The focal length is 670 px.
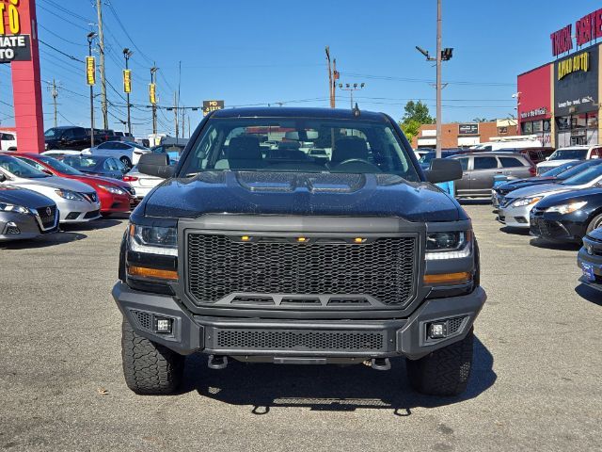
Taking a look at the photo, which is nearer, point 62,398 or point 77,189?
point 62,398

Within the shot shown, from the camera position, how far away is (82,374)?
462 cm

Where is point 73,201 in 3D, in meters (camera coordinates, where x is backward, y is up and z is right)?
(-13.01, 0.46, -4.38)

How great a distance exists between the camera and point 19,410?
3967 millimetres

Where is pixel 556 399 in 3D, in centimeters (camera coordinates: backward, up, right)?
(-425, -109, 161)

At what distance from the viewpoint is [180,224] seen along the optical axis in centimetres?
348

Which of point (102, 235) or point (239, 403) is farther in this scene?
point (102, 235)

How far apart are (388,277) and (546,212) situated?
27.1ft

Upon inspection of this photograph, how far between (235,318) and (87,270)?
5862 mm

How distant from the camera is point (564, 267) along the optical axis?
9.45 m

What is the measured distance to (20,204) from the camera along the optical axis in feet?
34.8

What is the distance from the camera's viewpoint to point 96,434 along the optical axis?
144 inches

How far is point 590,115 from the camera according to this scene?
42.2 m

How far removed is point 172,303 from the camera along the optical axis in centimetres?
351

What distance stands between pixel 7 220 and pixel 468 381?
8190 mm

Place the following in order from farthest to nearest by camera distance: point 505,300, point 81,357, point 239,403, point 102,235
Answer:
point 102,235
point 505,300
point 81,357
point 239,403

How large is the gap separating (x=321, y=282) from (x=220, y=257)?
537mm

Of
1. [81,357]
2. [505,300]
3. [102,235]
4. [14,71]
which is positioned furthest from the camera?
[14,71]

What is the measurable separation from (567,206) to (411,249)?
321 inches

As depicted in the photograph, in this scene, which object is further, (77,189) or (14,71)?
(14,71)

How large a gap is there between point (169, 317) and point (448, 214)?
159cm

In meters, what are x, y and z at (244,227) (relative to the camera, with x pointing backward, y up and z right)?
(-3.42, -0.01, -0.29)

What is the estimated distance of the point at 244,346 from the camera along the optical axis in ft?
11.4
